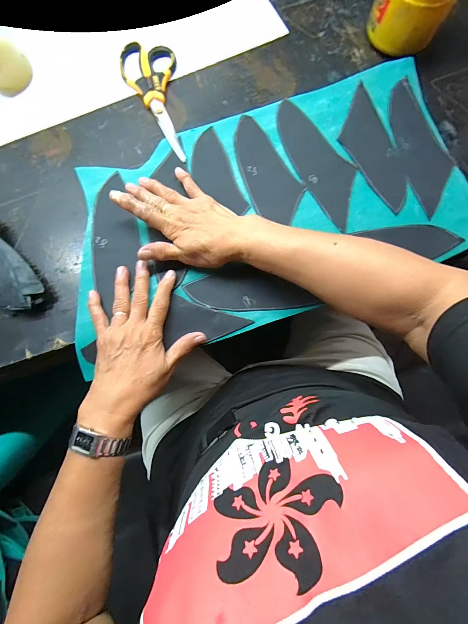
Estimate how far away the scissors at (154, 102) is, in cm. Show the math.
Edge pixels: (169, 47), (181, 161)
True size across the view ~ 16.0 cm
Size in the image = sqrt((181 - 169)**2 + (161 - 47)**2) = 115 px
Focal length ~ 290 px
Distance = focal length * true size / size in the image = 290 * 16.0 / 115 = 40.3 cm
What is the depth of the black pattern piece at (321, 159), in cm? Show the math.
Edge pixels: (284, 100), (344, 232)
True size across the view ~ 19.8 cm
Size in the image = sqrt((344 - 284)**2 + (232 - 100)**2) = 145 px
Distance = focal length * true size / size in the image = 290 * 19.8 / 145 = 39.6 cm
